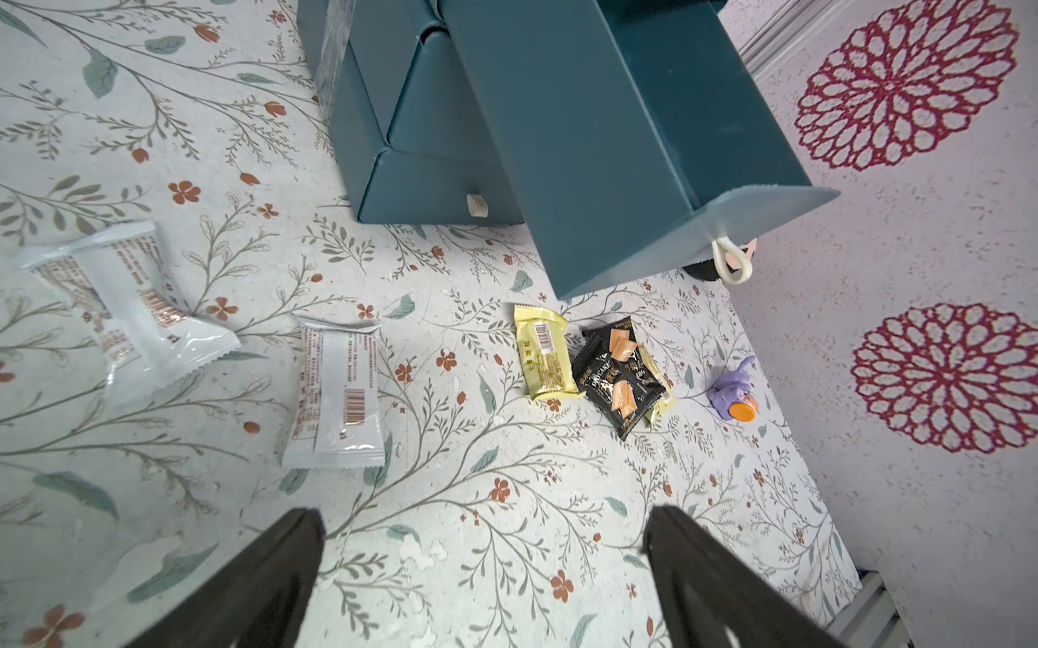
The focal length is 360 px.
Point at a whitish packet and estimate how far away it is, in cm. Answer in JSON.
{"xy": [110, 271], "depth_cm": 17.6}
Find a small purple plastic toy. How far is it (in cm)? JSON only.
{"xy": [733, 401], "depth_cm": 43.0}
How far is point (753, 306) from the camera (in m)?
0.627
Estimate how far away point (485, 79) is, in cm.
15.4
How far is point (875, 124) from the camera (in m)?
0.509
